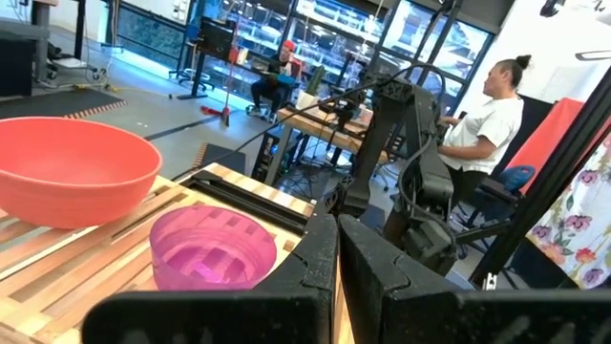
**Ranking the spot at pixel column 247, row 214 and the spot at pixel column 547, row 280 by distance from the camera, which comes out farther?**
the spot at pixel column 547, row 280

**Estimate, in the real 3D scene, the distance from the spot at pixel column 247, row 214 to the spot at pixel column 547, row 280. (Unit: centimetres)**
approximately 368.5 cm

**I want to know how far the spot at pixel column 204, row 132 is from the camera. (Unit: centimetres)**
approximately 349.8 cm

